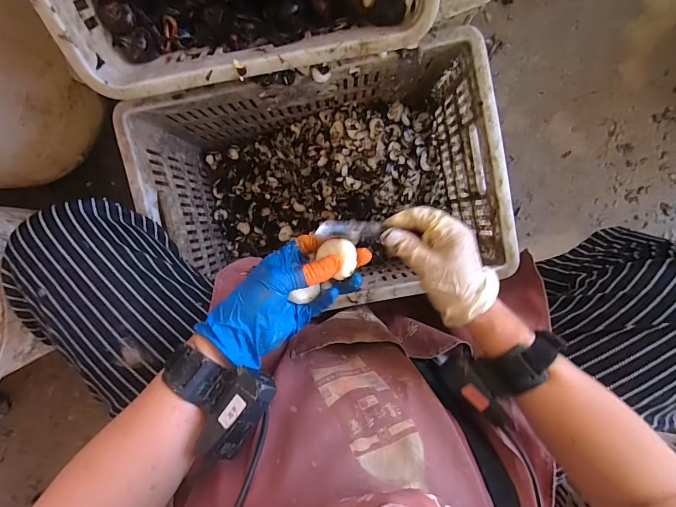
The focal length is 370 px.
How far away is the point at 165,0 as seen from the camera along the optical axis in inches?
15.41

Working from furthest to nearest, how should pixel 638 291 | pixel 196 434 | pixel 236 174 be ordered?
pixel 236 174
pixel 638 291
pixel 196 434

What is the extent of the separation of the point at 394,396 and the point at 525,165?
0.592m

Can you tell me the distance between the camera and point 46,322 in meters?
0.371

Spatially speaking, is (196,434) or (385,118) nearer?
(196,434)

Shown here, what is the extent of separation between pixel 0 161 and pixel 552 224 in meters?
0.953

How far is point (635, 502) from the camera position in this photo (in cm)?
25.1

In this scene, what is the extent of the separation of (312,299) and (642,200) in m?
0.751

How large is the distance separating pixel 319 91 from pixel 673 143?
0.714 m

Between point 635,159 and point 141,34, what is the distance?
870 millimetres

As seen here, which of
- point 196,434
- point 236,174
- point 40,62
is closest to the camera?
point 196,434

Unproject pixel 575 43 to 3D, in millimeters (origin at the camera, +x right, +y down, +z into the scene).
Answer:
(461, -408, 715)

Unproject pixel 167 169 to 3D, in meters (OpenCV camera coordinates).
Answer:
(-0.252, -0.124, 0.543)

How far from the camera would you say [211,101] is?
476mm

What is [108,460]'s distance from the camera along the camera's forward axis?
27.4cm

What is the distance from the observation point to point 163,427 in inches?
11.16

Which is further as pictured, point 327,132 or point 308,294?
point 327,132

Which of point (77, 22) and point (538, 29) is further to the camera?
point (538, 29)

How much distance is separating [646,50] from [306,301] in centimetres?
84.9

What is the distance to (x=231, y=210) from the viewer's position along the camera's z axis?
72.2 centimetres

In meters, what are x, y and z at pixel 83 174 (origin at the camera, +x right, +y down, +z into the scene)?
(-0.514, -0.159, 0.744)

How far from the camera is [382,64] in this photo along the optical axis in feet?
1.527

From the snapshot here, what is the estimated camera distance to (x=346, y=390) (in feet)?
1.149
